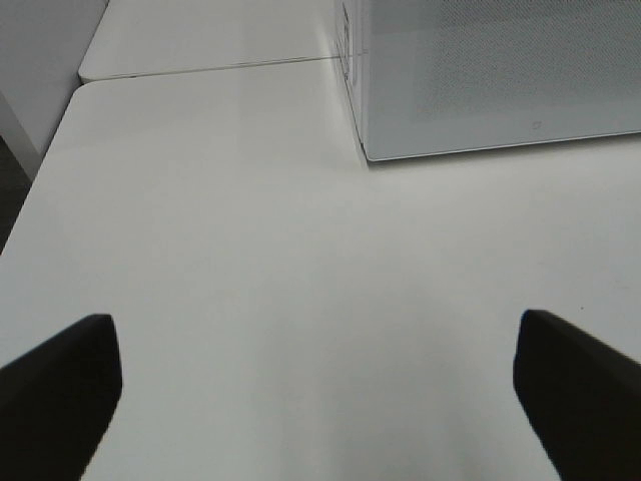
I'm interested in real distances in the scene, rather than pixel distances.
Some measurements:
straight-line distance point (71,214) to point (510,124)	17.8 inches
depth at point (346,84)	24.5 inches
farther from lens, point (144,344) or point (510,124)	point (510,124)
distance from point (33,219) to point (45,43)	9.6 inches
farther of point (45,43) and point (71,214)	point (45,43)
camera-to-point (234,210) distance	19.6 inches
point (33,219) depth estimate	20.0 inches
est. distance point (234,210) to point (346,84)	9.2 inches
